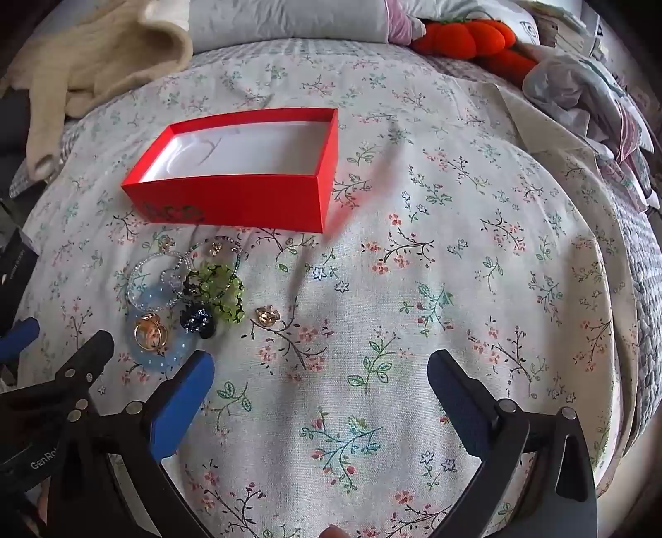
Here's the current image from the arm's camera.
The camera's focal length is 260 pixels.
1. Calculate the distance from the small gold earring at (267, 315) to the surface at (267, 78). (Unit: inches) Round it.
Approximately 16 inches
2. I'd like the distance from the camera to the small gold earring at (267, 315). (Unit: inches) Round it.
Approximately 6 inches
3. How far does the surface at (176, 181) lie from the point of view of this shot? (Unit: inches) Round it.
Approximately 6 inches
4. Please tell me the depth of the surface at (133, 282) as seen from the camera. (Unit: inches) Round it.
Approximately 7 inches
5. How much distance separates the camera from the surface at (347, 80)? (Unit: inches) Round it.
Approximately 13 inches
